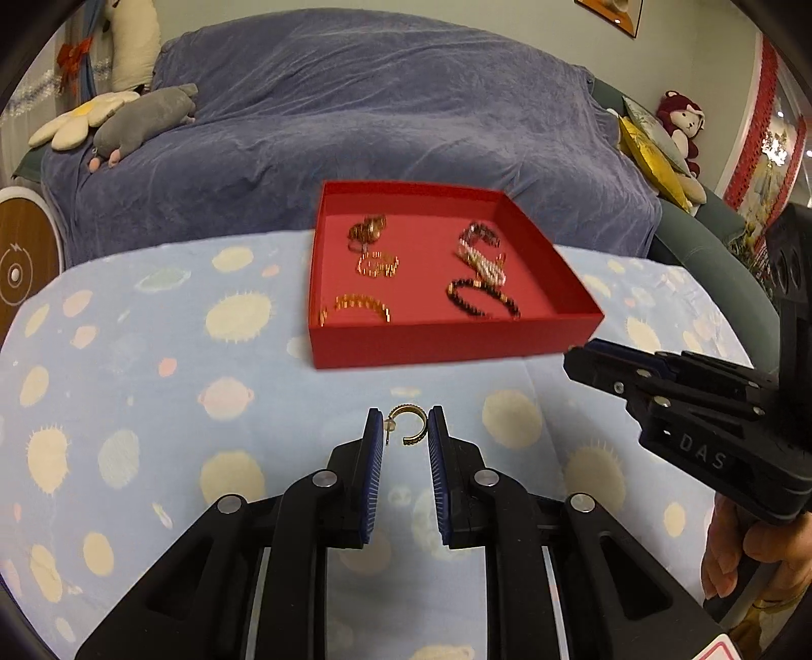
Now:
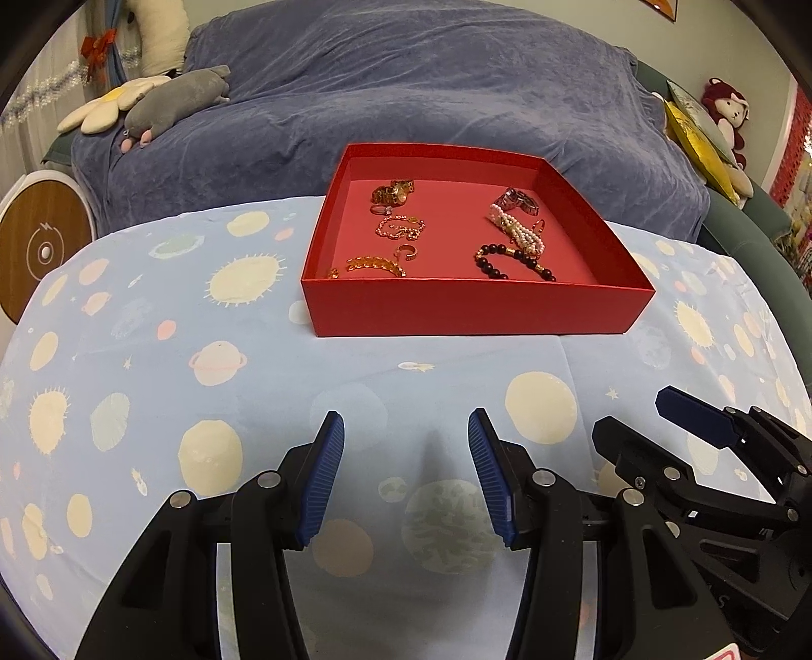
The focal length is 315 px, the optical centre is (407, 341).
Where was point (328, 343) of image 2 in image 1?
[326, 376]
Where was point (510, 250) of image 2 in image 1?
[477, 283]
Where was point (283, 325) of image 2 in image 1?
[284, 361]
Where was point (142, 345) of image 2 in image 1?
[143, 382]
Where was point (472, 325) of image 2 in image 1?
[450, 355]
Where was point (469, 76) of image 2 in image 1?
[429, 100]
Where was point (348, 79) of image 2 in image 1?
[313, 102]
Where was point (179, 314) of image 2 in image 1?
[178, 350]
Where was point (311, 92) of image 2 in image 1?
[276, 115]
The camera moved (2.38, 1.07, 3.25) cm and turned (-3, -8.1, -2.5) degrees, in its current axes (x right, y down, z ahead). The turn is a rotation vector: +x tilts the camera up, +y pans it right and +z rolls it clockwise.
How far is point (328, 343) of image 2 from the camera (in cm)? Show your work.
Same point in image 1: (326, 376)
Lens distortion: small
With the camera's turn undone = (326, 376) rotated by (3, 8.1, 2.5) degrees = (371, 356)
Disparity in x = 371 - 328 = 43 px
Pixels from centre = 371 - 407 = -36 px
Depth = (focal length × move right - pixels from centre × move ahead) / disparity = (315 × 2.38 - (-36) × 3.25) / 43 = (749.7 - (-117)) / 43 = 866.7 / 43 = 20.2 cm
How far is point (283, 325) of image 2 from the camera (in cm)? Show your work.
Same point in image 1: (284, 361)
Lens distortion: small
With the camera's turn undone = (284, 361) rotated by (3, 8.1, 2.5) degrees = (333, 340)
Disparity in x = 333 - 283 = 50 px
Pixels from centre = 333 - 407 = -74 px
Depth = (focal length × move right - pixels from centre × move ahead) / disparity = (315 × 2.38 - (-74) × 3.25) / 50 = (749.7 - (-240.5)) / 50 = 990.2 / 50 = 19.8 cm
